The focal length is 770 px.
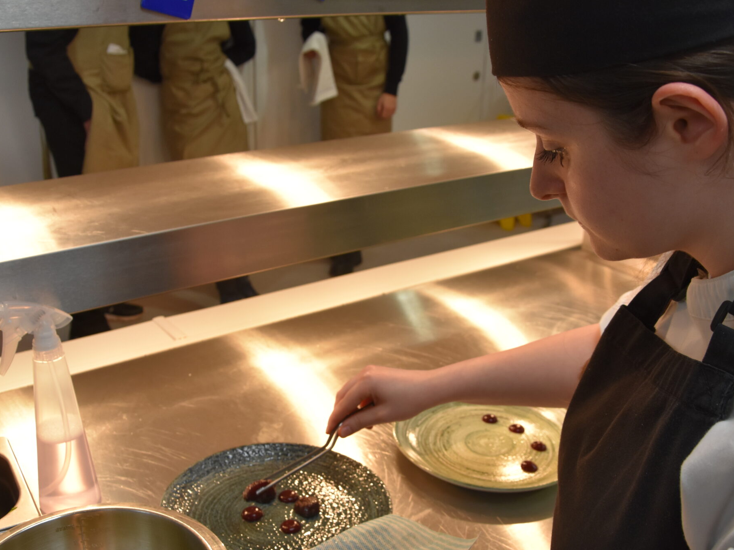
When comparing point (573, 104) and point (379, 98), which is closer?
point (573, 104)

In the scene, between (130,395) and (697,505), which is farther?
(130,395)

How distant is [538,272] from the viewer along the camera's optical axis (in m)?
2.06

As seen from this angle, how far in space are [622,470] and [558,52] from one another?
464 mm

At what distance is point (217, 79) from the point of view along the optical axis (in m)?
4.36

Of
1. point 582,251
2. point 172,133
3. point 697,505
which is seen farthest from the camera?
point 172,133

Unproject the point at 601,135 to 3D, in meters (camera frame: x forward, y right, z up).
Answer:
(0.75, 0.23, 0.14)

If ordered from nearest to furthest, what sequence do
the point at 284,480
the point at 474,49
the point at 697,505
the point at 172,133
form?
1. the point at 697,505
2. the point at 284,480
3. the point at 172,133
4. the point at 474,49

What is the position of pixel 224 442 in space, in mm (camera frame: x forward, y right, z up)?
(1300, -242, -286)

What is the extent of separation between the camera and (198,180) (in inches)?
47.8

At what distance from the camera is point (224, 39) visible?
14.2 feet

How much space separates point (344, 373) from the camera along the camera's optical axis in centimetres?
152

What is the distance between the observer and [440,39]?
227 inches

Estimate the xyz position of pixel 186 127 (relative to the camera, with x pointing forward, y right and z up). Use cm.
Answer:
(444, -104, 85)

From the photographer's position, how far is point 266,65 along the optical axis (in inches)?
204

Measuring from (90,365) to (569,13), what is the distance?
1.18 meters

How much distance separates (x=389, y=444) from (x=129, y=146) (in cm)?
326

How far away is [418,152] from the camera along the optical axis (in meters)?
1.44

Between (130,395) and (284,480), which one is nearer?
(284,480)

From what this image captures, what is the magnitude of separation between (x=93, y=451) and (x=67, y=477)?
0.22 m

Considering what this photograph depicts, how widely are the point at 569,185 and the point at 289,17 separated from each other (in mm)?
412

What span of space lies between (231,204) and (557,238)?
1.45 meters

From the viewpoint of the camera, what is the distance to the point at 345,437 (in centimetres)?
128
